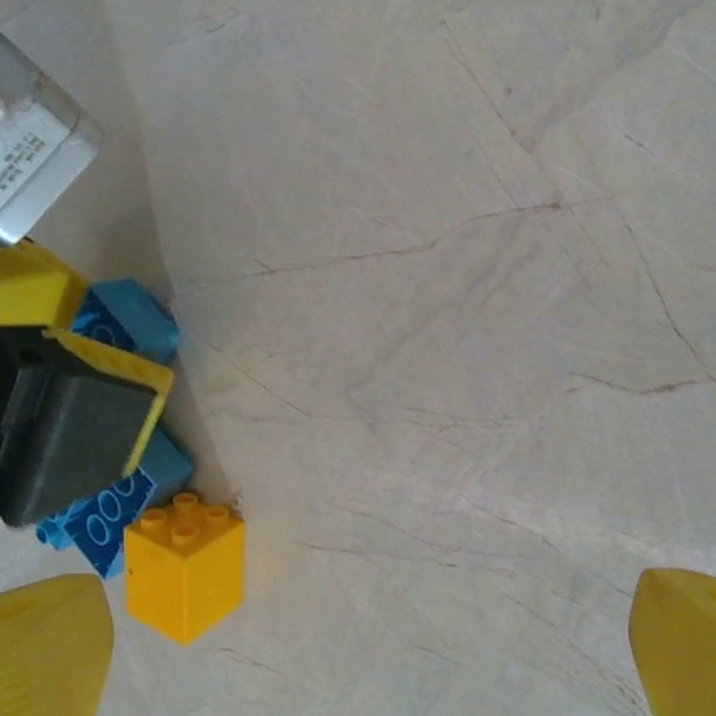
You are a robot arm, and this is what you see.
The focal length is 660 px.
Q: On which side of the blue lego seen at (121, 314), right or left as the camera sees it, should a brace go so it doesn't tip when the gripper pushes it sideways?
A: left
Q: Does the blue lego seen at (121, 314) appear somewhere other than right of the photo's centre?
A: yes
